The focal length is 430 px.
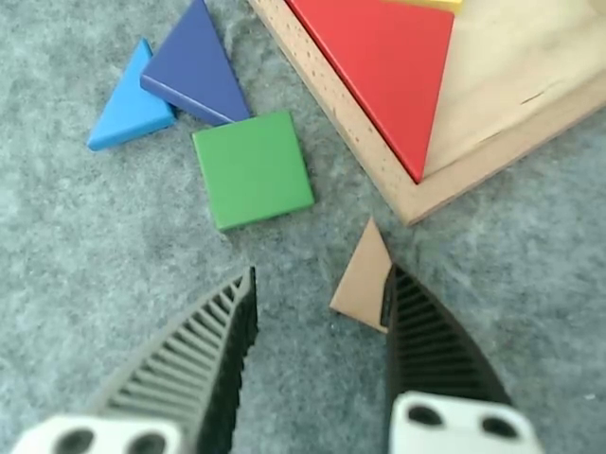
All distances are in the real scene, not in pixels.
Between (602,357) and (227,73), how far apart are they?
15.0cm

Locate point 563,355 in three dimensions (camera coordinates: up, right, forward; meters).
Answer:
(-0.041, 0.084, 0.133)

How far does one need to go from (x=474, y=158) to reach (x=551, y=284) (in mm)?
46

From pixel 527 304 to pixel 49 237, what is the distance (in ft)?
0.516

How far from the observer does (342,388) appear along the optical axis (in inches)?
5.36

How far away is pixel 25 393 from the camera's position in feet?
0.449

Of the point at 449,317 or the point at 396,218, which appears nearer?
the point at 449,317

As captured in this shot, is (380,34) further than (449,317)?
Yes

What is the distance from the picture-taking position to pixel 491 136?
5.67 inches

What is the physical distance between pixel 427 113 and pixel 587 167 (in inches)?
2.16

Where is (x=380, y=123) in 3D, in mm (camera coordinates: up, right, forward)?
(32, 28, 140)

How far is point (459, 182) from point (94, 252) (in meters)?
0.121

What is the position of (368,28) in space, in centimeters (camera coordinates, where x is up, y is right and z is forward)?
(6.6, 2.6, 14.7)

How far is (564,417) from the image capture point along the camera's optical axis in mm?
131

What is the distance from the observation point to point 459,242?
0.460 ft

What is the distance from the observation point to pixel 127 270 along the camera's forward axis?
143 millimetres

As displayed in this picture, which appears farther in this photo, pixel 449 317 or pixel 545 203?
pixel 545 203

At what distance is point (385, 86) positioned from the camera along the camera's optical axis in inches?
5.63

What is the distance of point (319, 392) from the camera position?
13.6cm

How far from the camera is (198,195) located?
14.7 centimetres

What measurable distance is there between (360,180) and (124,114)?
0.272 ft
